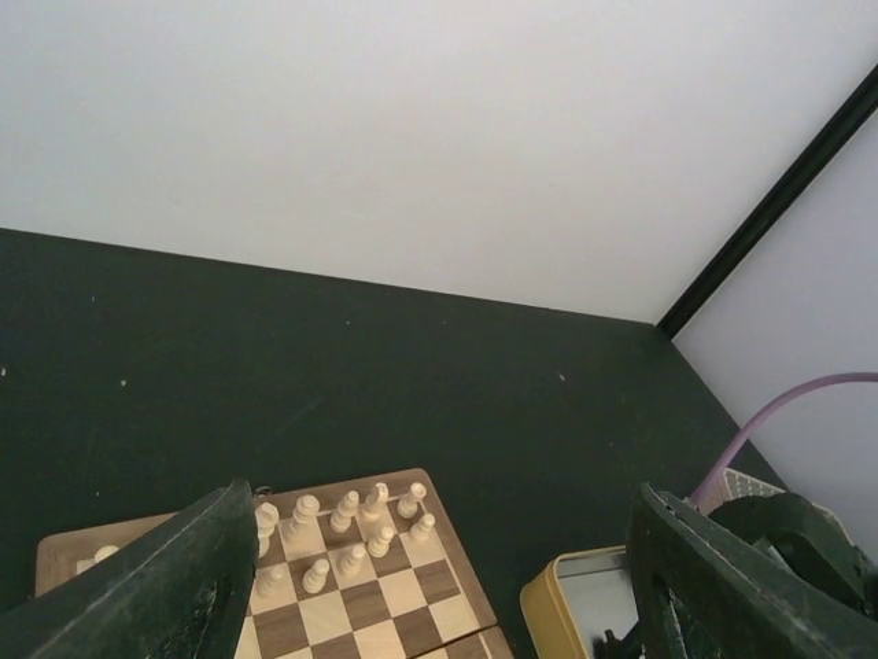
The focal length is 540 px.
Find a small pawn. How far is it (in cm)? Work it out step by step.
Position in the image: (406, 507)
Endpoints: (402, 517), (419, 483)
Apparent span = √((419 - 402)² + (517 - 483)²) = 38 px
True span ≈ 3.3 cm
Distance = focal length × true span / apparent span = 540 × 3.3 / 38 = 46.9 cm
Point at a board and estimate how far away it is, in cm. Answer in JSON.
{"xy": [416, 603], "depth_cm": 39.8}
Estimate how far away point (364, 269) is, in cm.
73.8
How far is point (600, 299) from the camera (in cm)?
92.3
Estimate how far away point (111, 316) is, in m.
0.515
